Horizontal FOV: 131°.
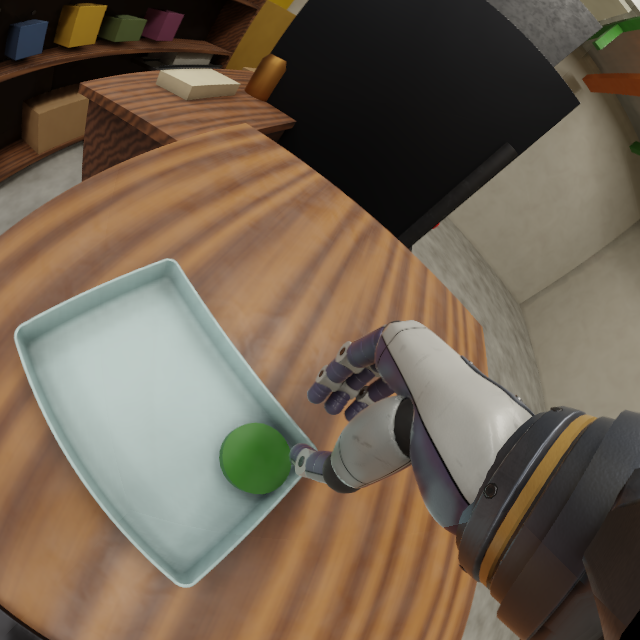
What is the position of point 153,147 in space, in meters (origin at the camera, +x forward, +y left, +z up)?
(0.613, 0.489, 0.507)

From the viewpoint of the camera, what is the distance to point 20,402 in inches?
4.67

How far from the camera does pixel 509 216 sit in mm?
4037

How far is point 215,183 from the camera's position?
353 mm

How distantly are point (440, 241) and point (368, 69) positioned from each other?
2960mm

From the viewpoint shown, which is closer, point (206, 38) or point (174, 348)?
point (174, 348)

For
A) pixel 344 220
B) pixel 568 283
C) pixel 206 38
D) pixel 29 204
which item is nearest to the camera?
pixel 344 220

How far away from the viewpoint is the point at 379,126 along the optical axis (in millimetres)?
958

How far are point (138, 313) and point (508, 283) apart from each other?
20.535 ft

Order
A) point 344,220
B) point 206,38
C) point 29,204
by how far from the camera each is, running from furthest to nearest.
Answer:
point 206,38 → point 29,204 → point 344,220

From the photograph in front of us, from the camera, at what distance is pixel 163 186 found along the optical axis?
29.6 cm

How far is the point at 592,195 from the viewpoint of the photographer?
298.8 cm

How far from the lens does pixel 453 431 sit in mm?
69

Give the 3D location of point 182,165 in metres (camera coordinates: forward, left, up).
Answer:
(0.333, 0.201, 0.226)

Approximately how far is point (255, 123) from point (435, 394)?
1063mm

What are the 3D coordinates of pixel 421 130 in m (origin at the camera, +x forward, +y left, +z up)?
(0.913, -0.415, 0.774)

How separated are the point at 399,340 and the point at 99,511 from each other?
0.764 feet

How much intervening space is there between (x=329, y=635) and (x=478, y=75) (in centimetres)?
147.7

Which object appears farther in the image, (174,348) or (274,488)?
(174,348)

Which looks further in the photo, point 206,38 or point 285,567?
point 206,38

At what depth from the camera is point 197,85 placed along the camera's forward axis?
641 mm

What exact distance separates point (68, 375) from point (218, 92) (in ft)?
3.64

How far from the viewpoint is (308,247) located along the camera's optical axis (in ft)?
1.30
